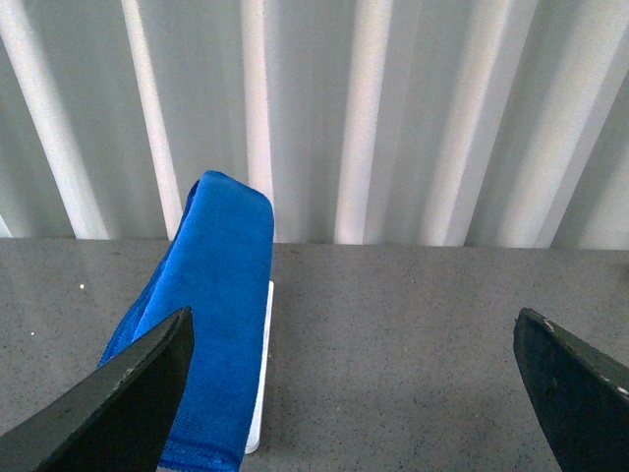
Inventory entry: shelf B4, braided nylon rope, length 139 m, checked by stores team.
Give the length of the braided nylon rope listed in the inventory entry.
The braided nylon rope is listed as 139 m long.

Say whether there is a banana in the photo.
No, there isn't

Work out whether the point at (370,168) or the towel at (211,295) is the more distant one.
point at (370,168)

depth check: the point at (554,180) vs the point at (449,394), which is farther
point at (554,180)

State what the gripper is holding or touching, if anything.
Nothing that can be seen

Compare the point at (291,219) with the point at (141,340): which one is closer to the camera?
point at (141,340)

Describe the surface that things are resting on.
Things are resting on a flat, dark grey surface with small light specks.

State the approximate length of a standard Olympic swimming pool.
A standard Olympic swimming pool is 50 metres long.

